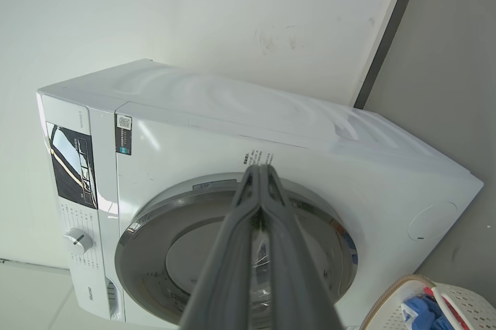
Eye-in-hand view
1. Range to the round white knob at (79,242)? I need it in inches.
Roughly 17.9in.
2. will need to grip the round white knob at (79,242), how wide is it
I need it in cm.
Maybe 5.1cm.
